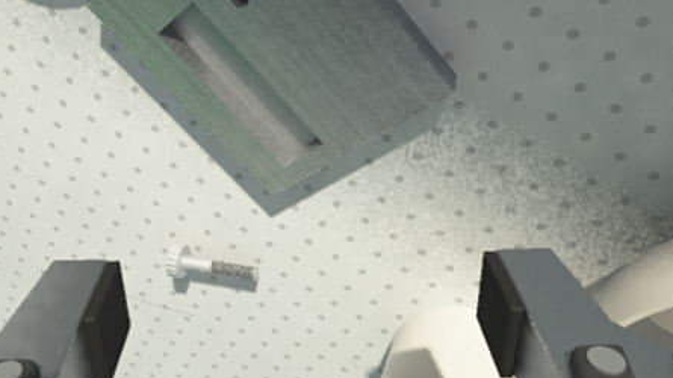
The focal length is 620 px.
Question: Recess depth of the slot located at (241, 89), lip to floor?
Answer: 0.007 m

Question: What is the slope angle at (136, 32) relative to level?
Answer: 0 degrees

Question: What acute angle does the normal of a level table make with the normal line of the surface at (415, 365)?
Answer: 84 degrees

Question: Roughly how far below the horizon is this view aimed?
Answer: 49 degrees

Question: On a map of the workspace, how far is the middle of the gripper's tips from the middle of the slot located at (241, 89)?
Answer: 0.035 m

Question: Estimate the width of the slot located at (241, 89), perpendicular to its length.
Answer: 0.016 m

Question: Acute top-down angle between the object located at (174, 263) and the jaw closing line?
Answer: 2 degrees

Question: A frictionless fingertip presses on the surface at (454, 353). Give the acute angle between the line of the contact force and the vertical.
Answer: 84 degrees

